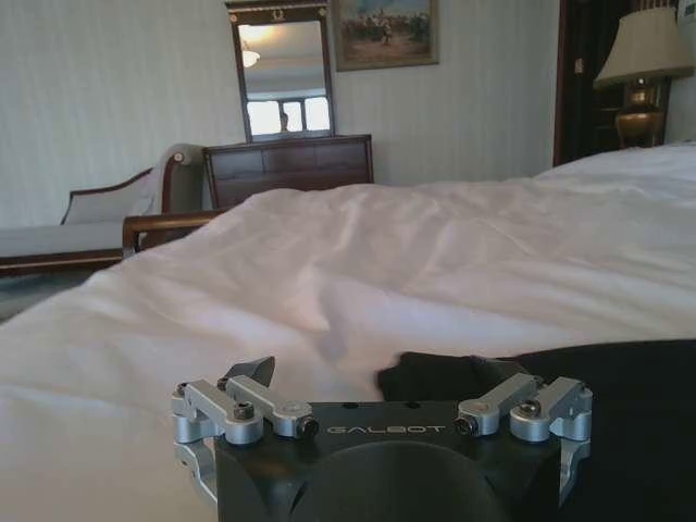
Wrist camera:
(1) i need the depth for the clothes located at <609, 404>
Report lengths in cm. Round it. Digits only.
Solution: 21
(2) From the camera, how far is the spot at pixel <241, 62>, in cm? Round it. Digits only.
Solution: 321
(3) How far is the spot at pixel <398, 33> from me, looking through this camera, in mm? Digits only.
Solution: 3263
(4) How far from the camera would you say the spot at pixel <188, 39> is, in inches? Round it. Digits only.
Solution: 125
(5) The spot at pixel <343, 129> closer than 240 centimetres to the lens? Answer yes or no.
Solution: No.
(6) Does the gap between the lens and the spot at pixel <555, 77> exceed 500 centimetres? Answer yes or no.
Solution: No.
